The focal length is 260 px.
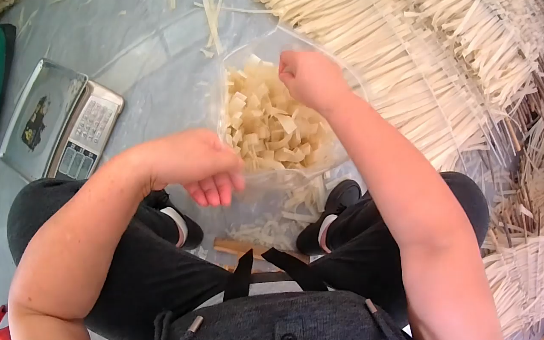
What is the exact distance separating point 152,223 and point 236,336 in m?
0.34

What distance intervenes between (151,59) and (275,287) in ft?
2.26

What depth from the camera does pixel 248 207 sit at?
27.81 inches

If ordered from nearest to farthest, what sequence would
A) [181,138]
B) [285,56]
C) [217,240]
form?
1. [181,138]
2. [285,56]
3. [217,240]

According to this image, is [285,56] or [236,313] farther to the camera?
[285,56]

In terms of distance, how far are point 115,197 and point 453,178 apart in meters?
0.46

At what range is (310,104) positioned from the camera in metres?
0.33

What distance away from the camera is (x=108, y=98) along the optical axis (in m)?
0.60

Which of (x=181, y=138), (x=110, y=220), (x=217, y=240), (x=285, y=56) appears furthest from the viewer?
(x=217, y=240)

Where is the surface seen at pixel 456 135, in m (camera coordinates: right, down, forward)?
(0.599, -0.118, 0.691)

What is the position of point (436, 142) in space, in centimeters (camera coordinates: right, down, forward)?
(52.6, -9.2, 71.4)

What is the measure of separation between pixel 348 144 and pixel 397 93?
0.55 metres

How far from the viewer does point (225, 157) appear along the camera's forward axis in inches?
10.74

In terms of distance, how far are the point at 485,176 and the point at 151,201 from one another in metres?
1.34

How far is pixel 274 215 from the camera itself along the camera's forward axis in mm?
709

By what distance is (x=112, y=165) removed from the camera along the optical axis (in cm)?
20.4

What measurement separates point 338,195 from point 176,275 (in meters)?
0.52

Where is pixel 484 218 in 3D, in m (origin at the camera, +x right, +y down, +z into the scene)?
(0.326, 0.069, 0.297)

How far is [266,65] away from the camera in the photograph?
390mm

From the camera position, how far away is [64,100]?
20.48 inches

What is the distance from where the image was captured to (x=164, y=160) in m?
0.23

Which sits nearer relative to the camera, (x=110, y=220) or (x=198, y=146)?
(x=110, y=220)
